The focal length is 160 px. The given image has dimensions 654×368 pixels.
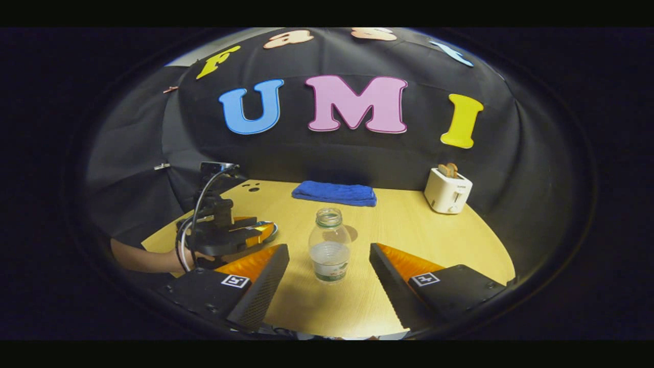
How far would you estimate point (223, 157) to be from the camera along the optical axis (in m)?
0.653

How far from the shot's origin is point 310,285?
28.0 cm

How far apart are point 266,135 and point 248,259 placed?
2.099 feet

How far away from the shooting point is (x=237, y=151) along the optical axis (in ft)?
2.166

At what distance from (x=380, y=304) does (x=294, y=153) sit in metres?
0.681

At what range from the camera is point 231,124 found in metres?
0.537

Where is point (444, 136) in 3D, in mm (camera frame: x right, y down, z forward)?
(488, -285, 440)

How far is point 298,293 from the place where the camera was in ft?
0.840

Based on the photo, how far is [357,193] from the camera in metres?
0.662

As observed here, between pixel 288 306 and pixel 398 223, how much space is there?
0.449m

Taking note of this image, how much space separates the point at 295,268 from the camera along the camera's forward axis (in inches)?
12.85

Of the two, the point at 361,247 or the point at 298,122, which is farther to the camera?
the point at 298,122

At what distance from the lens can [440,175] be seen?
49.3 cm

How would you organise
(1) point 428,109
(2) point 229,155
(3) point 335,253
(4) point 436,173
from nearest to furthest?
1. (3) point 335,253
2. (1) point 428,109
3. (4) point 436,173
4. (2) point 229,155

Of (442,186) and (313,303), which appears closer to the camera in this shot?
(313,303)

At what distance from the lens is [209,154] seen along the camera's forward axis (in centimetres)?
59.6

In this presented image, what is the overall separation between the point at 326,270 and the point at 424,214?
0.489m

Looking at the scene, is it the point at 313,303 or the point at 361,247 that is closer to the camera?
the point at 313,303

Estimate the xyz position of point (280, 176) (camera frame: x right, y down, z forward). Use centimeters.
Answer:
(-24.0, -11.4, 75.9)

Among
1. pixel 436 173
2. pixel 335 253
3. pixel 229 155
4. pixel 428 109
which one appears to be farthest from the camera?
pixel 229 155

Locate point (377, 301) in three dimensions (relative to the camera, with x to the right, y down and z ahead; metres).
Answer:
(0.102, 0.243, 0.226)

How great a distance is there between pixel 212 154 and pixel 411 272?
2.977 ft

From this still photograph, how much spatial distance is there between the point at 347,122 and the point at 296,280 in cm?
58.8
